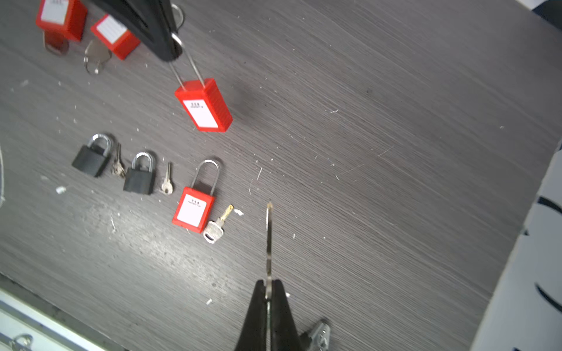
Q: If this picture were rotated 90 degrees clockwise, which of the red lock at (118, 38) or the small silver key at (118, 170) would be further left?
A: the small silver key
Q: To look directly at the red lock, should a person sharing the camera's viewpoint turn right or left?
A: left
